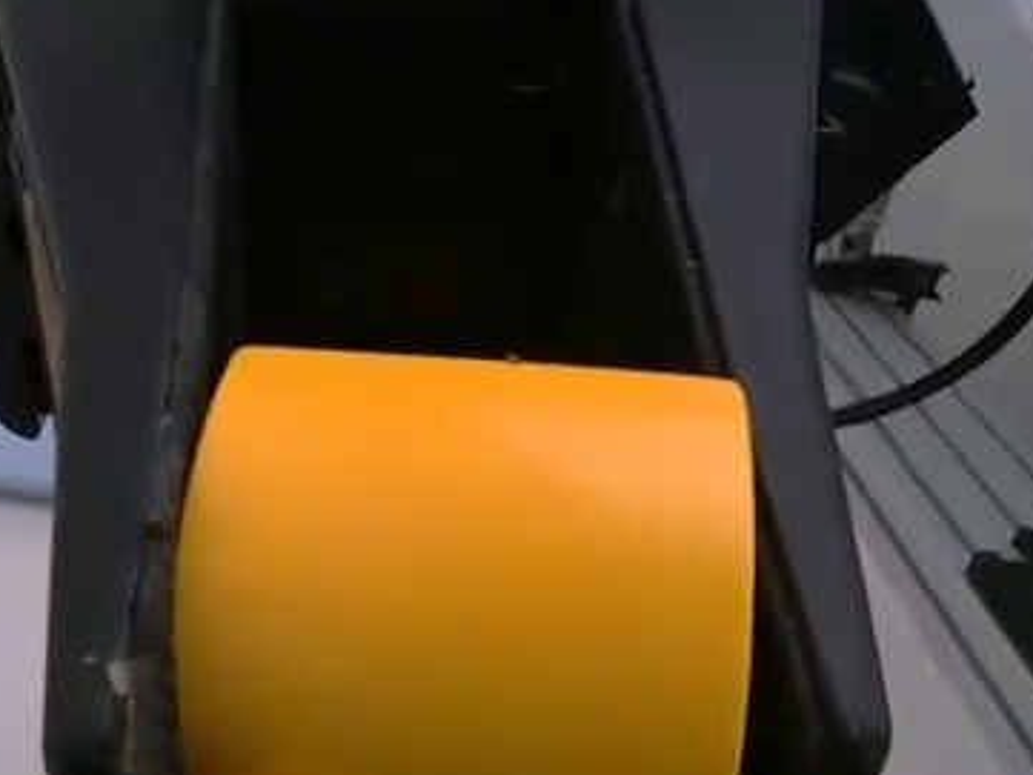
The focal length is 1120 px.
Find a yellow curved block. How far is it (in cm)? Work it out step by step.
Location: (464, 579)
Edge pixels: (180, 718), (740, 735)
Apparent size = sqrt((740 - 180)^2 + (735 - 718)^2) = 560 px
True size ≈ 3.0 cm
Distance = focal length * true size / apparent size = 1120 * 3.0 / 560 = 6.0 cm
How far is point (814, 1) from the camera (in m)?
0.100
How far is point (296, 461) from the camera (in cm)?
6.2
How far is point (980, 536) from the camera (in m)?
0.585
